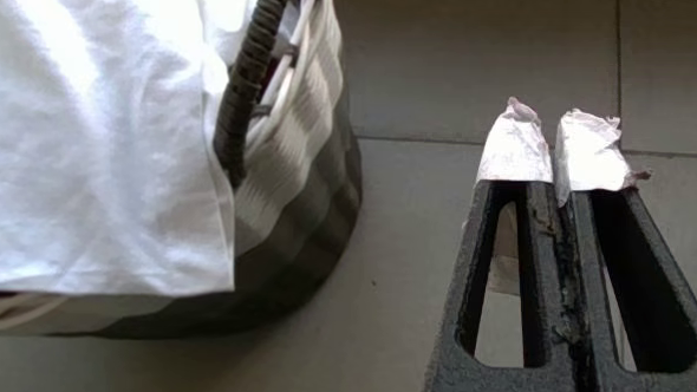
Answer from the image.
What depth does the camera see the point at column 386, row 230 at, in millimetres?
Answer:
755 mm or so.
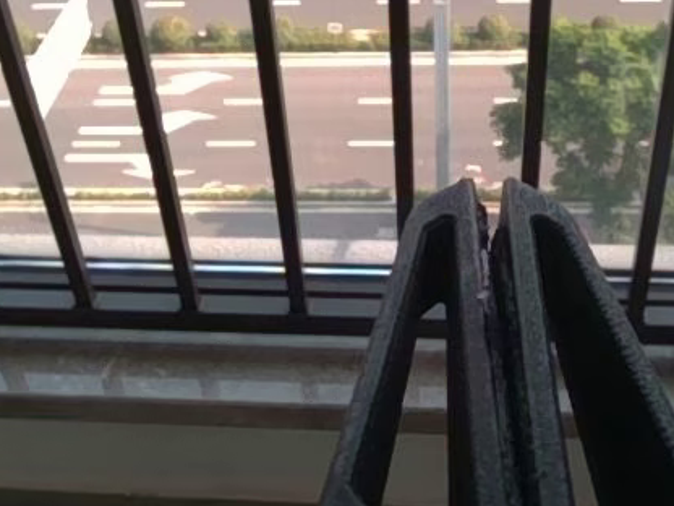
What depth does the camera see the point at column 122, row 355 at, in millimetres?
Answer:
1301 mm or so.
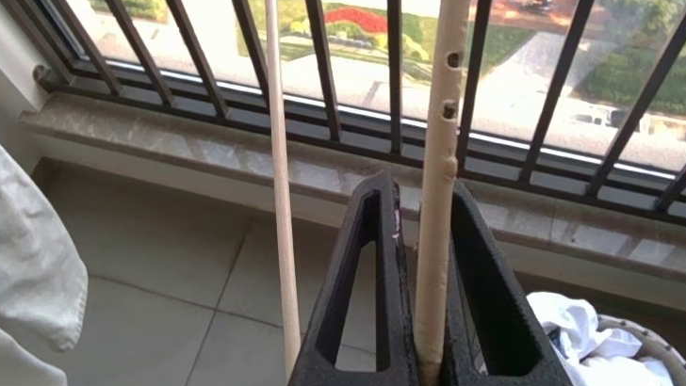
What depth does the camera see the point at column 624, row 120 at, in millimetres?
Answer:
999 mm or so.
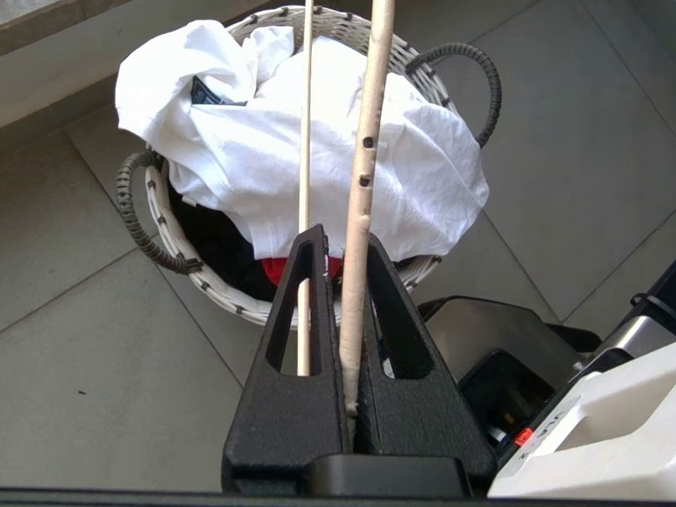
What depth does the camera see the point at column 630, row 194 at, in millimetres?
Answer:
1174 mm or so.
